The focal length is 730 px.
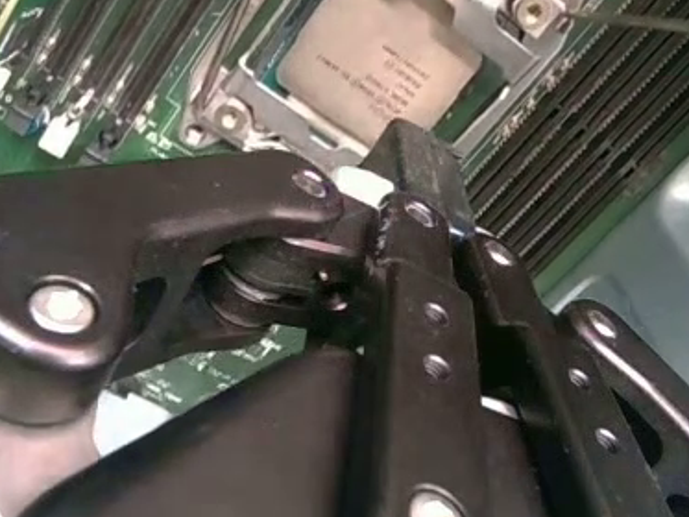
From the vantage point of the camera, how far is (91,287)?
0.073 m

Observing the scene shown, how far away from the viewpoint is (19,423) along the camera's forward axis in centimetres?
6.8

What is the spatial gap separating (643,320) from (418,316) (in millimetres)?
131

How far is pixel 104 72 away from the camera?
19.5cm

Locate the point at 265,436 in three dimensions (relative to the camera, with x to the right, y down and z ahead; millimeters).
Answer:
(-8, 17, 72)

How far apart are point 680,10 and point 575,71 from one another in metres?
0.031

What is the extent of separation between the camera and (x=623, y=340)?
11.6 cm

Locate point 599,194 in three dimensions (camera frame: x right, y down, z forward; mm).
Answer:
(77, -19, 218)

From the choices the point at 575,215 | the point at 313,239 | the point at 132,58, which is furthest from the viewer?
the point at 575,215

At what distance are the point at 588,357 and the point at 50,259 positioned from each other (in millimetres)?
70

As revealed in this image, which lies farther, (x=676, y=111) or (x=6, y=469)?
(x=676, y=111)

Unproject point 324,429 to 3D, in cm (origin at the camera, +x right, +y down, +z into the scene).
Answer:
(-0.2, 1.7, 7.6)

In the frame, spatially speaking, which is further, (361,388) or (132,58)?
(132,58)

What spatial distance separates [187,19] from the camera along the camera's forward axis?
189mm

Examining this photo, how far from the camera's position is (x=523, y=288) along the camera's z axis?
0.119 meters

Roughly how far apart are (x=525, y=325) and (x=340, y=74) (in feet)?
0.354

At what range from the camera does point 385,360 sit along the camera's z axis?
8.0 centimetres

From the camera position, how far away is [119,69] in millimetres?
195

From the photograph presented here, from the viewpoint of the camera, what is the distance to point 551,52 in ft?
0.639

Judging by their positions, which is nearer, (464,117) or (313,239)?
(313,239)

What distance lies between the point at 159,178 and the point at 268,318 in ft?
0.094

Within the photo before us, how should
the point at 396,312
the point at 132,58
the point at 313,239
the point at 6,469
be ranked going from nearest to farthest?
the point at 6,469 → the point at 396,312 → the point at 313,239 → the point at 132,58

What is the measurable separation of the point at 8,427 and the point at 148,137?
5.99 inches
